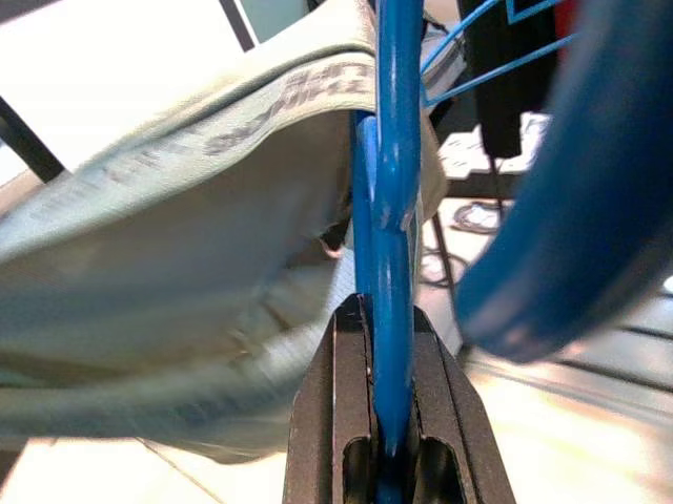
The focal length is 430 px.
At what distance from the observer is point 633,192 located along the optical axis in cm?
7.2

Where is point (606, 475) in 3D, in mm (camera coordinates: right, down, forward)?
(453, 381, 716)

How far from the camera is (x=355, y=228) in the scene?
0.127 meters

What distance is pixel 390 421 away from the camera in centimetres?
6.9

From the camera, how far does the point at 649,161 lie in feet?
0.227

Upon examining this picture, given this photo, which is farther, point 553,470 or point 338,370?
point 553,470

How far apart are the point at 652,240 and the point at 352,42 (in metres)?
0.100

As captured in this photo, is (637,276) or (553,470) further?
(553,470)

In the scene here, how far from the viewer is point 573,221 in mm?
81

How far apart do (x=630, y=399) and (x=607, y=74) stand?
91.1 cm

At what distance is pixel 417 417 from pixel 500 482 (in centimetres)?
1.5

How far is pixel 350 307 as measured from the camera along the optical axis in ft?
0.305

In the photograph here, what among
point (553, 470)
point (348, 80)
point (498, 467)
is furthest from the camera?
point (553, 470)

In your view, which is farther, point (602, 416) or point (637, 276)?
point (602, 416)

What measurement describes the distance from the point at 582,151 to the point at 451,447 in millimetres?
54

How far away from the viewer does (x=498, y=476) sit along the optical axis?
62 mm

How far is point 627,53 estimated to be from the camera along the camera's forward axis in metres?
0.091

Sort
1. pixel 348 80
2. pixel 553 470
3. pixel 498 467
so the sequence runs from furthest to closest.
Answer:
pixel 553 470, pixel 348 80, pixel 498 467

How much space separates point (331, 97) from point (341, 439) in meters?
0.092

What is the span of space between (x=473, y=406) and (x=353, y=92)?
86 millimetres

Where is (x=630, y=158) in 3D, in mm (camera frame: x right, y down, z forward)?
(49, -15, 70)

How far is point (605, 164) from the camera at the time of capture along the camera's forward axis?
0.073m

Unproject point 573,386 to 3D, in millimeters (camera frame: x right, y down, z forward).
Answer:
(463, 271, 830)
